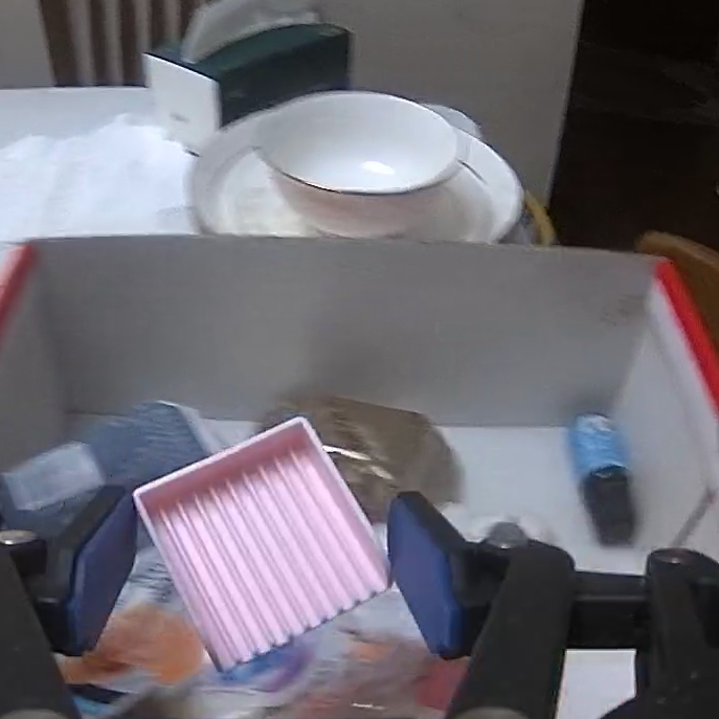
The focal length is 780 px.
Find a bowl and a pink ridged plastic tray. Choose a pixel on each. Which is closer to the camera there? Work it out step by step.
Bowl: pixel (361, 163), depth ≈ 45.9 cm
Pink ridged plastic tray: pixel (268, 546), depth ≈ 15.2 cm
Compare the depths: 15.2 < 45.9
Closer: pink ridged plastic tray
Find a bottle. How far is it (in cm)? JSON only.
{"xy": [593, 442], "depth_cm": 33.8}
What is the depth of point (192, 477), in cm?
15.7
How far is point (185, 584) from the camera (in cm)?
15.0
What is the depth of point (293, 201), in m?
0.422
